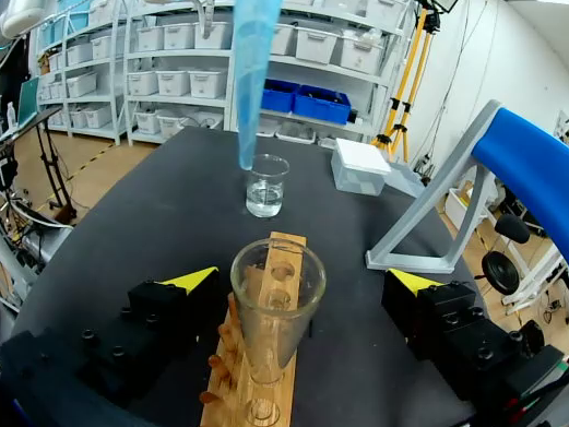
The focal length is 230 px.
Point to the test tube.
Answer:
(275, 330)

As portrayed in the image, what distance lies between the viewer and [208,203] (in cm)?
37.7

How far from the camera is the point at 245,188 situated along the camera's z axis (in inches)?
16.76

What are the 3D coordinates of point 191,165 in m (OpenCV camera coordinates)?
(-0.201, -0.099, 0.460)

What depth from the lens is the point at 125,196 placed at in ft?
1.151

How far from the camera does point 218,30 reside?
1.273m

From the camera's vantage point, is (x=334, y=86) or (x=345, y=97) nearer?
(x=345, y=97)

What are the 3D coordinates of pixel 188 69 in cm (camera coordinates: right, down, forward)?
(-101.2, -141.3, 184.9)

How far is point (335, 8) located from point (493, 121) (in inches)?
64.40

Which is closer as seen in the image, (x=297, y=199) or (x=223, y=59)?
(x=297, y=199)

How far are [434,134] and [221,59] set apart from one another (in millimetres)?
2355

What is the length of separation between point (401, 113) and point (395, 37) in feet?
2.371

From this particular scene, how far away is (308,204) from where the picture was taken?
0.412 meters

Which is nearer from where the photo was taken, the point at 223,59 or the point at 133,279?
the point at 133,279

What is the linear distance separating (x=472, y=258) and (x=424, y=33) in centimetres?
204.6

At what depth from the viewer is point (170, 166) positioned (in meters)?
0.445

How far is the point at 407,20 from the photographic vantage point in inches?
39.72

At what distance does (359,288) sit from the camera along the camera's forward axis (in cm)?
28.6
